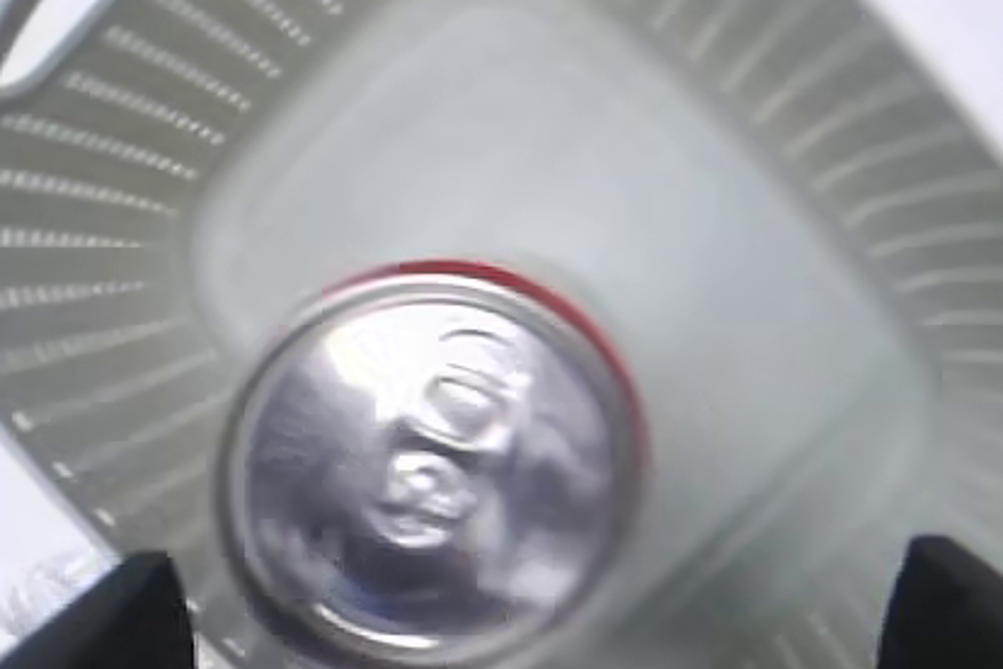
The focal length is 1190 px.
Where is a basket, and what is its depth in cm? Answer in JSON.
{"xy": [989, 318], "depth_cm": 24.0}
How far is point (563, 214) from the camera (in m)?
0.280
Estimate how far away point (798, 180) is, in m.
0.269
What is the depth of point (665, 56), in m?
0.269
